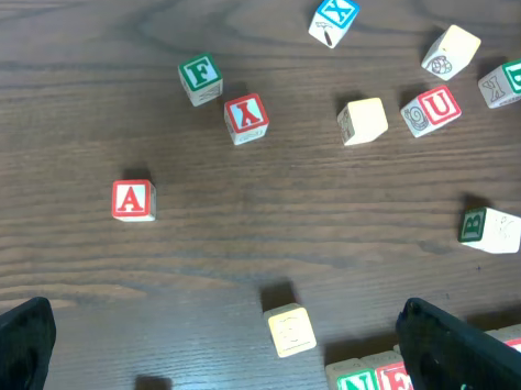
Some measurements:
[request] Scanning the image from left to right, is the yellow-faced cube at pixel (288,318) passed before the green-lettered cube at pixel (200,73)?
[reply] no
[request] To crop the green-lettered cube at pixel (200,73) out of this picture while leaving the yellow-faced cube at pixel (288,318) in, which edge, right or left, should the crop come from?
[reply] left
